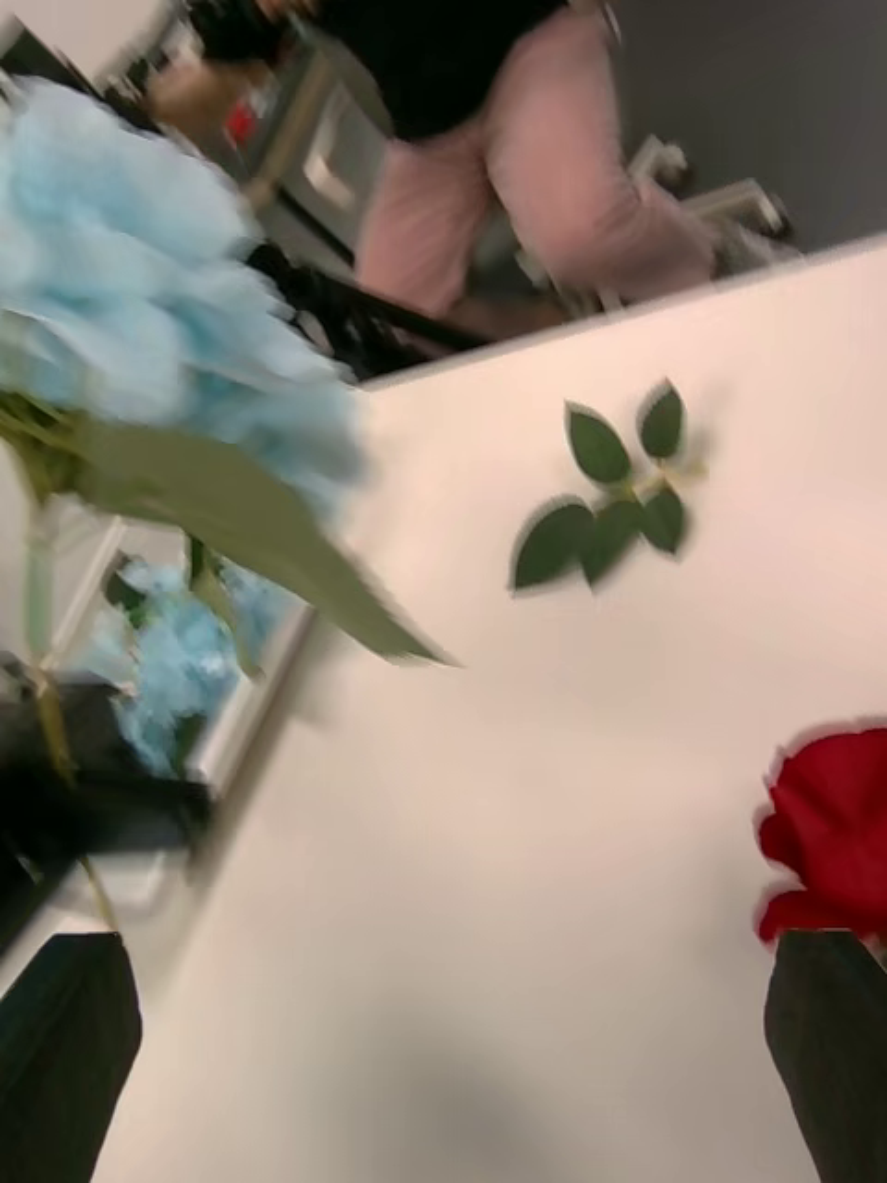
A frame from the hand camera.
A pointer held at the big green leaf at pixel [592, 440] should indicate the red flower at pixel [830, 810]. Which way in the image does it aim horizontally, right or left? Right.
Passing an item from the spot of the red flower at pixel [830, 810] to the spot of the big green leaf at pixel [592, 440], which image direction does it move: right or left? Left.
